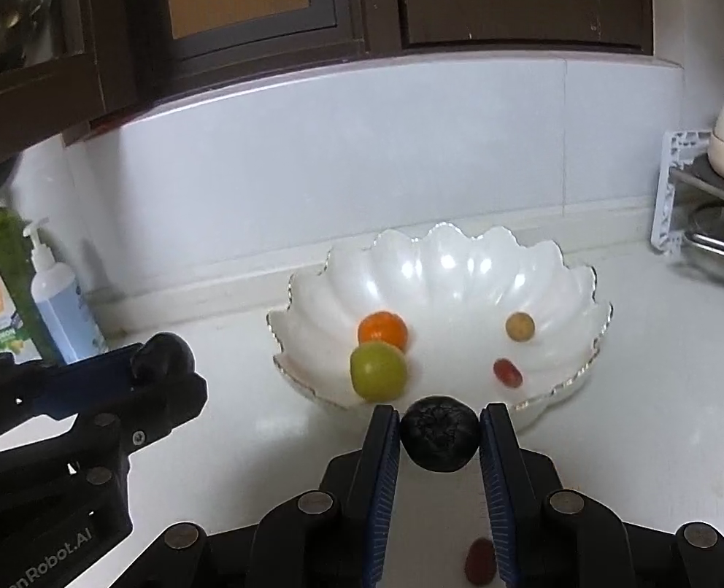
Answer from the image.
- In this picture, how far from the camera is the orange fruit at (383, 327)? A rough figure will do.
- approx. 0.39m
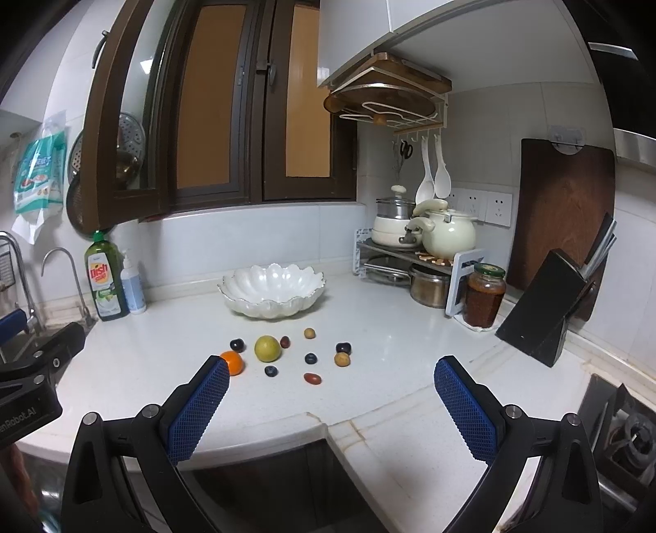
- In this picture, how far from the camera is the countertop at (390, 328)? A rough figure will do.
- approx. 0.56m
